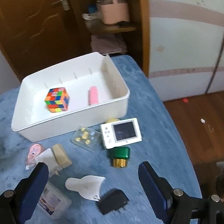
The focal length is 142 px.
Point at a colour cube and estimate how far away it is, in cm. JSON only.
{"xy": [57, 99], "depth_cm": 38.7}
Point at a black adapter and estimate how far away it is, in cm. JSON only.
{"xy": [112, 200], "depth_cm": 24.8}
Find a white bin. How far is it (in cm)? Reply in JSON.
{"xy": [32, 129], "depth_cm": 33.1}
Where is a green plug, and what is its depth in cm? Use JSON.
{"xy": [120, 156], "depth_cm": 28.5}
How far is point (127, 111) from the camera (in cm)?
38.3
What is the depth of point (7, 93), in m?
0.583
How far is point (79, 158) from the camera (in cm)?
33.7
